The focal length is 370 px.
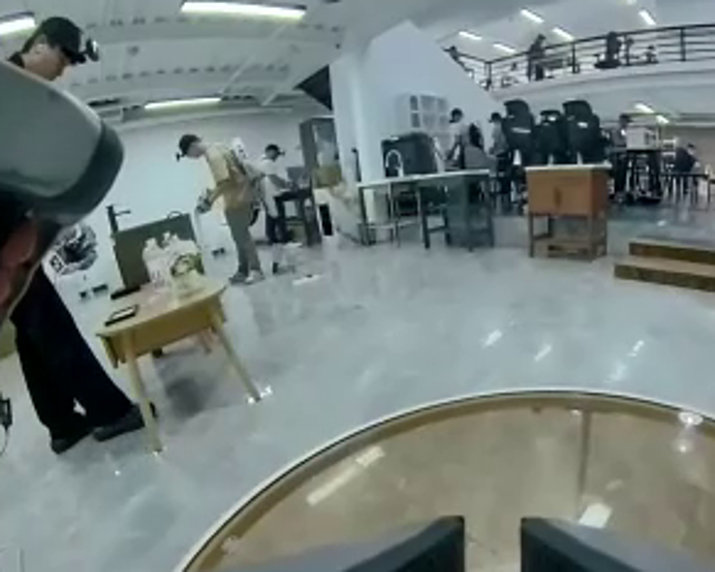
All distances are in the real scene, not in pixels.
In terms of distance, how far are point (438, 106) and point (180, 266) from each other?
4430mm

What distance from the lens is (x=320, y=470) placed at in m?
0.38

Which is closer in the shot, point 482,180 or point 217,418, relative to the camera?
point 217,418

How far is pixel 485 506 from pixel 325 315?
201.3 centimetres

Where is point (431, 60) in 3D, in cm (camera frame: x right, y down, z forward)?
(79.4, -307.1, 469.2)

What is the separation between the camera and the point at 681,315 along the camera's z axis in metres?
1.31

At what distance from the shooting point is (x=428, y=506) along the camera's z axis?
361 millimetres

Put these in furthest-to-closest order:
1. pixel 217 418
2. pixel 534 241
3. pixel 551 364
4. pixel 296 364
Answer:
pixel 534 241
pixel 296 364
pixel 217 418
pixel 551 364

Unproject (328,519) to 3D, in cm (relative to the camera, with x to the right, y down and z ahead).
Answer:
(-4.4, 23.5, 35.3)

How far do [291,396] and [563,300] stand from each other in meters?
1.45

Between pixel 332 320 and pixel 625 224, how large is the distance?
2.44 m

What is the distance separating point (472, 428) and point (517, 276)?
2238mm

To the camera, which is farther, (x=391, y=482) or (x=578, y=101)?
(x=578, y=101)

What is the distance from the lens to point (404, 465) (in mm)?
389

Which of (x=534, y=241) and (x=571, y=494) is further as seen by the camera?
(x=534, y=241)

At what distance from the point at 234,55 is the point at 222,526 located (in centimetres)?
591.9

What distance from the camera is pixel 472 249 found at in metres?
3.47

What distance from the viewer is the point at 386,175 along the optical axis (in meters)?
4.78

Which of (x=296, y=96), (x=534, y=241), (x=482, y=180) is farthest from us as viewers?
(x=296, y=96)

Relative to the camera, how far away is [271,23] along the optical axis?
390.6 centimetres

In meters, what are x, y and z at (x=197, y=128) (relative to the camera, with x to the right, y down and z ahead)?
(-2.470, -2.317, 5.695)

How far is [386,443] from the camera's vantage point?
1.312 feet

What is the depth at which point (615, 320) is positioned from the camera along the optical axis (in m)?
1.44
